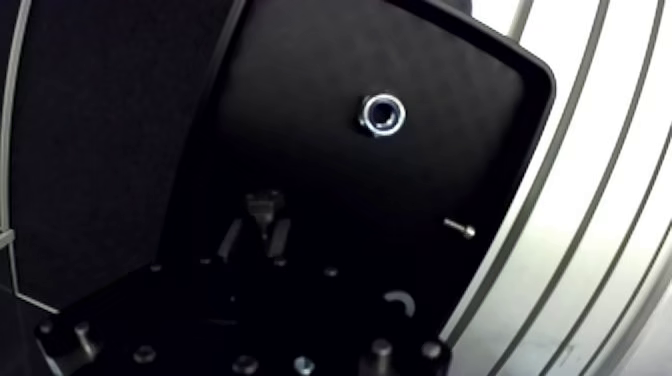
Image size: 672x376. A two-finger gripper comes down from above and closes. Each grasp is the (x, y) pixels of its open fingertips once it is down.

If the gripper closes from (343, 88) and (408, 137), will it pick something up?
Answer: Yes

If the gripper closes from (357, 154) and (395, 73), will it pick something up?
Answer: Yes

